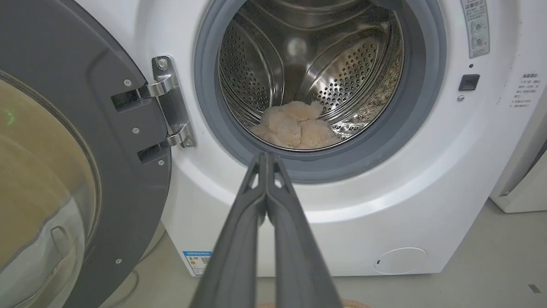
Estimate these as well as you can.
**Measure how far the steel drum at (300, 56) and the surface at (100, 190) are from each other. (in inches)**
19.1 inches

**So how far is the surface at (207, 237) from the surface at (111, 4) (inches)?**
16.4 inches

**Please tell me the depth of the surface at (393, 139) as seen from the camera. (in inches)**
13.6 inches

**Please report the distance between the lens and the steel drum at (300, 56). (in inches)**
21.5 inches

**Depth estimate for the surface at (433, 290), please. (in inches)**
20.5 inches

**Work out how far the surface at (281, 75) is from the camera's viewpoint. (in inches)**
22.5 inches

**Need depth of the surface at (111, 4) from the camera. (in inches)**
9.4 inches

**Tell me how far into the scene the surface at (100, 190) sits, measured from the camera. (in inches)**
10.4 inches

